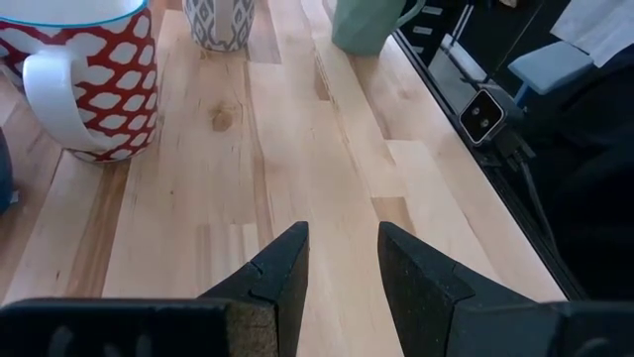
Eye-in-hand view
How far are the gripper fingertips from the red-and-white patterned mug?
a) 4.6 cm
b) 7.0 cm
c) 10.7 cm
d) 16.3 cm
d
If I want the jaws centered on the handle at (47, 70) vertically in the wrist view, how far up or down do I go?
a) 5.3 cm up
b) 5.3 cm down
a
Is the handle at (47, 70) sitting left or right of the fingertips?
a) right
b) left
b
